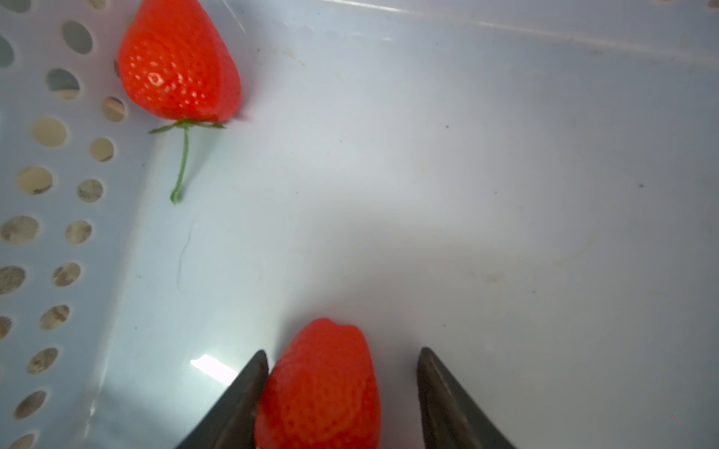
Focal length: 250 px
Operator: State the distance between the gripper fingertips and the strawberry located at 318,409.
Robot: 2.6 cm from the fingertips.
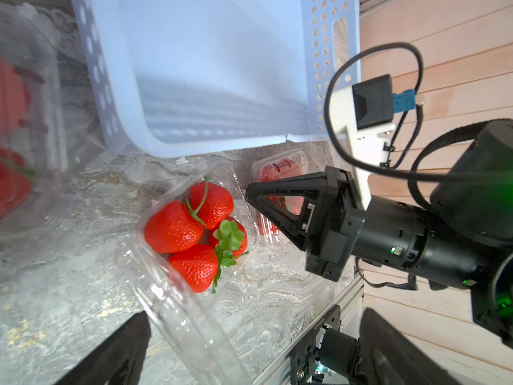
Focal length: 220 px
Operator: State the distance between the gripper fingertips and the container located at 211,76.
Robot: 20.9 cm from the fingertips.
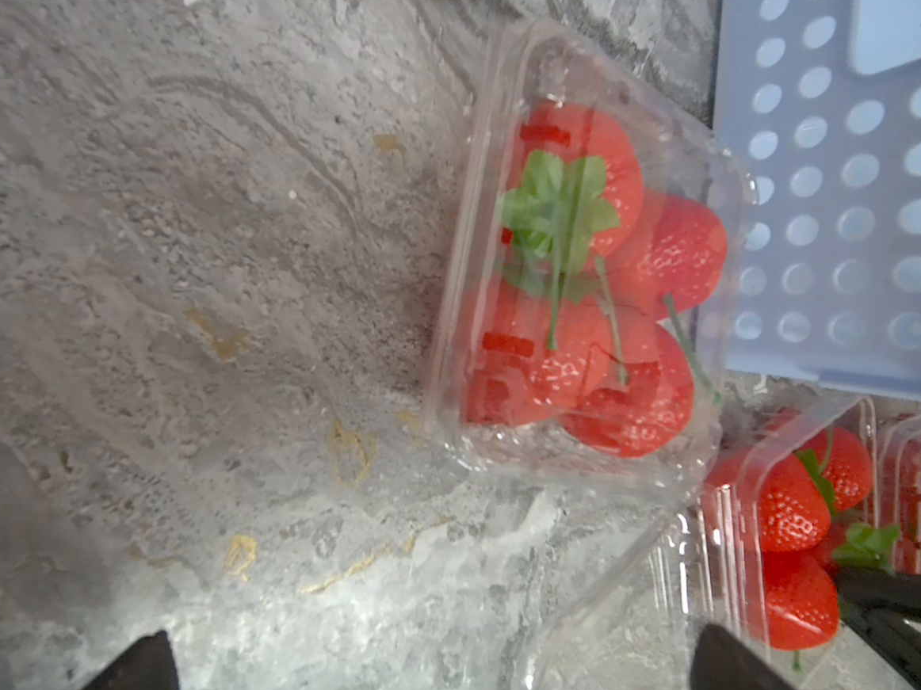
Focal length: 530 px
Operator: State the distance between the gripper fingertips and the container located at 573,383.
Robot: 6.3 cm from the fingertips.
